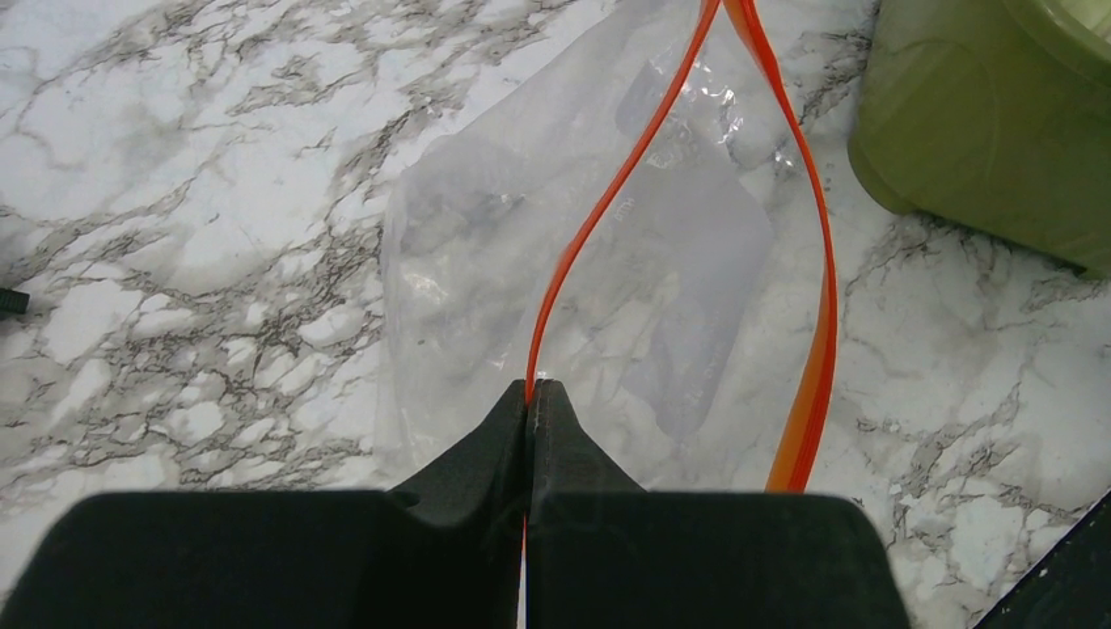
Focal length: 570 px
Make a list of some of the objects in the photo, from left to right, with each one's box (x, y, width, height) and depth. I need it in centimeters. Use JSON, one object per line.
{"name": "clear plastic bag", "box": [377, 0, 444, 485], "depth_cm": 37.0}
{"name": "green plastic bin", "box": [849, 0, 262, 276], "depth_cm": 29.3}

